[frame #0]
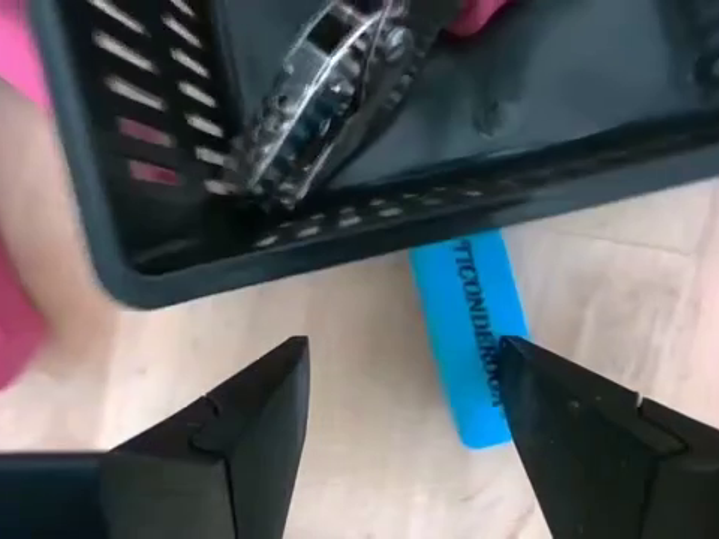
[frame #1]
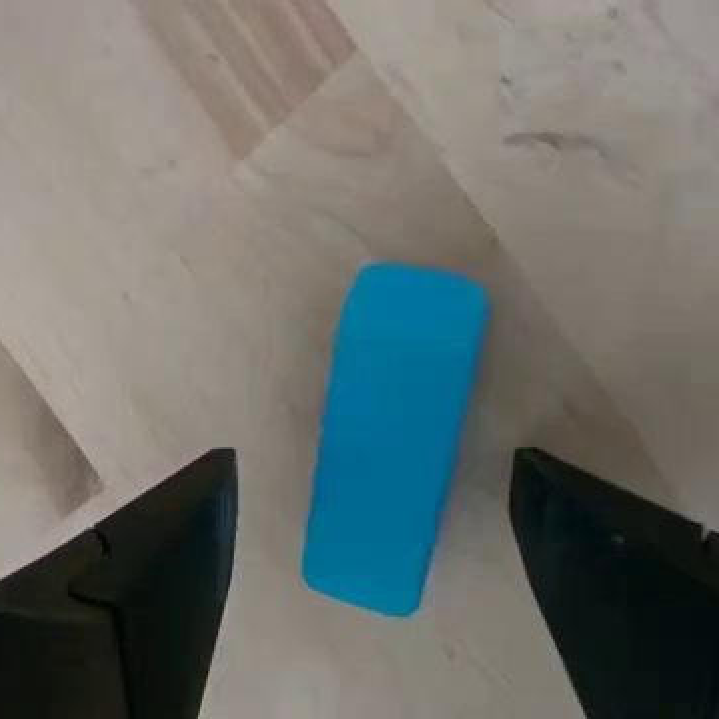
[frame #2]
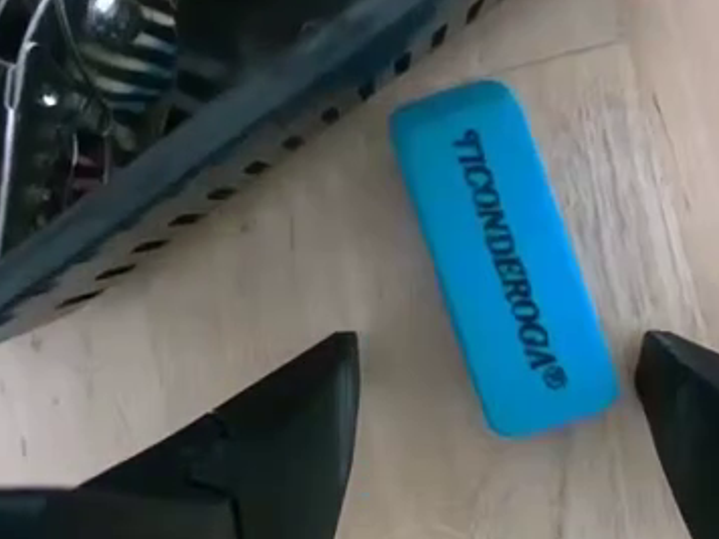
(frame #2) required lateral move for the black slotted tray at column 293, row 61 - left
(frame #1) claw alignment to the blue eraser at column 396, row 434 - 0.2 centimeters right; 1.1 centimeters up
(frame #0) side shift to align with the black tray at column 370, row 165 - 0.8 centimeters left
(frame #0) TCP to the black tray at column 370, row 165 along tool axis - 2.3 centimeters
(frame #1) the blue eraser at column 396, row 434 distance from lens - 9.8 centimeters
